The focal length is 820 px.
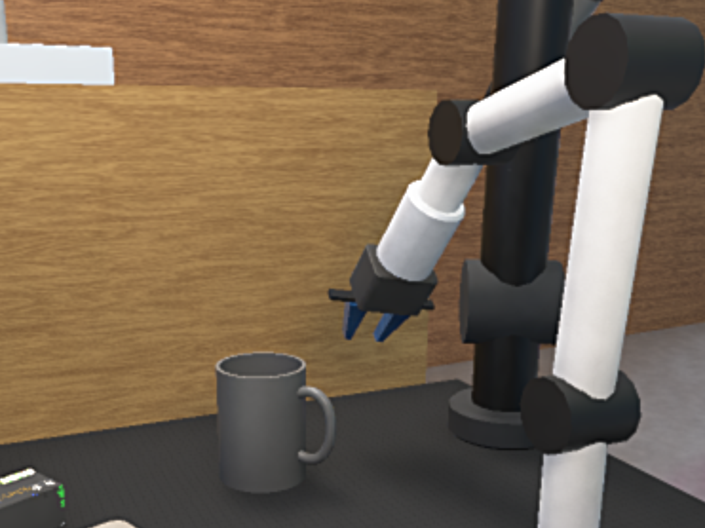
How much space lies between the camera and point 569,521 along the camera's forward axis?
55.2 centimetres

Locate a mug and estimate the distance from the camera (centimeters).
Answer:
(266, 422), 72.5 centimeters

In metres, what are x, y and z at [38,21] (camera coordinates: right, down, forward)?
(-0.973, -0.746, 2.591)

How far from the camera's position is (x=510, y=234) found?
0.825m

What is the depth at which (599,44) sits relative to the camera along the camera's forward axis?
0.490 meters

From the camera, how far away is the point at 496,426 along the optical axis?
0.841 meters

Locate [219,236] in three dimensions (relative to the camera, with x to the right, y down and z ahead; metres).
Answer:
(-0.164, -0.033, 1.016)

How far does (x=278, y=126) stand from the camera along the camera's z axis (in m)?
1.030

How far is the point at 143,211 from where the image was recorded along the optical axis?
38.19 inches

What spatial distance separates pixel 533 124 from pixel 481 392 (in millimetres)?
365

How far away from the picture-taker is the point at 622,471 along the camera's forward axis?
0.798m

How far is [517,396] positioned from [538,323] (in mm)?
82

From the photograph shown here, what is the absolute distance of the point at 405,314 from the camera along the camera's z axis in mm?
812
